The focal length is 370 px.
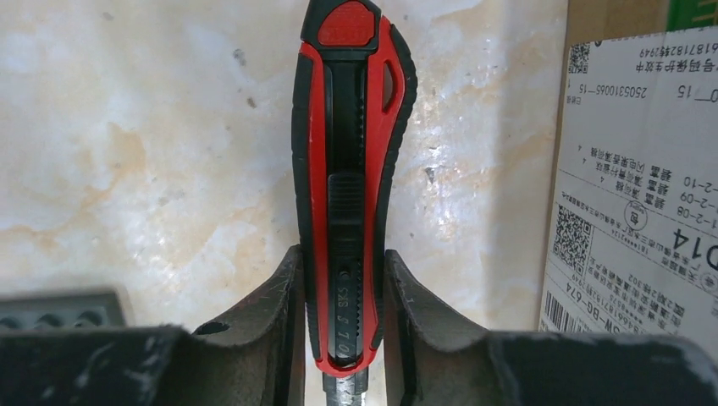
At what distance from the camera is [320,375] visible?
18.4cm

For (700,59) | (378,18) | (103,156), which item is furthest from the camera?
(103,156)

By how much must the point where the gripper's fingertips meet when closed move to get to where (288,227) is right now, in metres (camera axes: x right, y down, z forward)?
(-0.026, -0.011, 0.005)

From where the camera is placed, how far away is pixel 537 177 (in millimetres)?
154

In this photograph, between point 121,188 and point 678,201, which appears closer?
point 678,201

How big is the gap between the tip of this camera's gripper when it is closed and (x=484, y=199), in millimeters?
62

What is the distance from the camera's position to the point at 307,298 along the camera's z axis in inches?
3.89

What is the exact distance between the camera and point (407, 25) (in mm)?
131

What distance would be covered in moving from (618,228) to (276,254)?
0.126 metres

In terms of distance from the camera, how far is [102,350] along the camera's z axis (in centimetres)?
3.3

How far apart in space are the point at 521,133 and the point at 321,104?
0.274ft

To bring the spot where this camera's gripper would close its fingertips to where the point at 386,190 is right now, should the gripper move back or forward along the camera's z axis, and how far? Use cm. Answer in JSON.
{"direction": "back", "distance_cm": 2.1}

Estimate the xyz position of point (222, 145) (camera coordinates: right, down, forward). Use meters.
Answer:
(-0.053, -0.023, 0.140)

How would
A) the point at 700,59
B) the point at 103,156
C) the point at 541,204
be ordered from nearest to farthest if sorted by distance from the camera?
the point at 700,59
the point at 103,156
the point at 541,204

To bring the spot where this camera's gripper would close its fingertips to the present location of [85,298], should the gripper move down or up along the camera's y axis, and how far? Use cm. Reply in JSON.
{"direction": "down", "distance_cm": 1.9}

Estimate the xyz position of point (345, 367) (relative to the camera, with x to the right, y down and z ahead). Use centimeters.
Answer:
(-0.6, 6.7, 15.1)

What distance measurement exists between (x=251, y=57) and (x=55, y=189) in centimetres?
9.3

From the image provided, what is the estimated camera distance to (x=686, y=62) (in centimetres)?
8.9

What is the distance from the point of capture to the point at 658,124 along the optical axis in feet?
0.320

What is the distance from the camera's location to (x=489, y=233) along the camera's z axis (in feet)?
0.530

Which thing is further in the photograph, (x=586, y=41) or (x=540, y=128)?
(x=540, y=128)

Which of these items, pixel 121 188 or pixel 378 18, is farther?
pixel 121 188

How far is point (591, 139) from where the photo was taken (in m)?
0.126

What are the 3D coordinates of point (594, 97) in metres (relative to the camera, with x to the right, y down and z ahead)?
(0.079, -0.036, 0.122)

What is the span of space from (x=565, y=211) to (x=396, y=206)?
67mm

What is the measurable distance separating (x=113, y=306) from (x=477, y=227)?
6.36 inches

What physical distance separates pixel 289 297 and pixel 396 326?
0.029 metres
